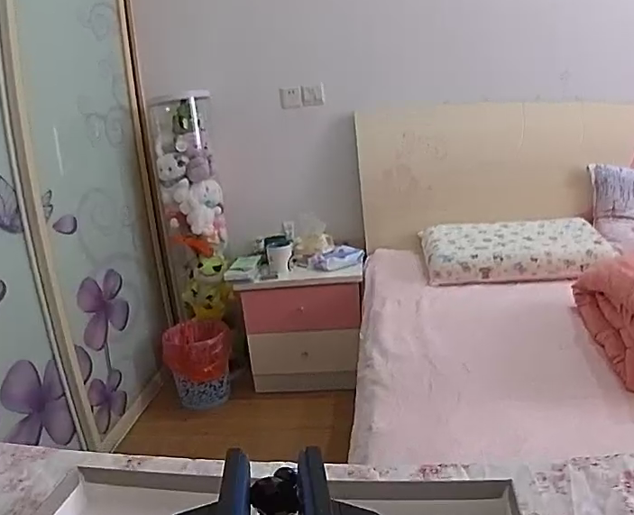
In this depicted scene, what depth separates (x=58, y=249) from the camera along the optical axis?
1593 millimetres

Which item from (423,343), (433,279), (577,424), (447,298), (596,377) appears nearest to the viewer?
(577,424)

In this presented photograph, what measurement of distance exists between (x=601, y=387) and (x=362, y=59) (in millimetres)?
1546

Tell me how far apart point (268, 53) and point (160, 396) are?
4.773 ft

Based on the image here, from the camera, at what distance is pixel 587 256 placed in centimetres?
165.5

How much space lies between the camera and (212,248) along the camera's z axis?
2.166 m

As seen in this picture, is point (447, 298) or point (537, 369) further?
point (447, 298)

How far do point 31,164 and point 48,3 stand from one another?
1.993 feet

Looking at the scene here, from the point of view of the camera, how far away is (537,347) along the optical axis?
1.269 metres

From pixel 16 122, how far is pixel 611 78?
7.137 ft

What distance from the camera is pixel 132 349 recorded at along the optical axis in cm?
202.7

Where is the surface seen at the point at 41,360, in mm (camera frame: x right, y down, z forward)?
(-813, 291, 1487)

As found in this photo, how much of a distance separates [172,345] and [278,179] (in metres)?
0.790

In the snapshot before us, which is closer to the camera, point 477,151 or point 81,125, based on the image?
point 81,125

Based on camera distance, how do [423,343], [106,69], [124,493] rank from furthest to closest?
[106,69] > [423,343] > [124,493]

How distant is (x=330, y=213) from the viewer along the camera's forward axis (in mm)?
2264

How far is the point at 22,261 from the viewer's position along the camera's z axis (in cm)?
143.9

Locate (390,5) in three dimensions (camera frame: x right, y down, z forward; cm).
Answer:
(30.4, -100.6, 204.9)

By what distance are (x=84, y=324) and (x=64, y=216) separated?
361mm

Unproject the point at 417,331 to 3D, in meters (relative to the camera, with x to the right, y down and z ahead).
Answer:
(0.265, 0.191, 1.443)

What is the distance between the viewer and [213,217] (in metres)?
2.147

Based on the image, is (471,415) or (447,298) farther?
(447,298)

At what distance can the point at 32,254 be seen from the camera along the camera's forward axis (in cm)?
148.6
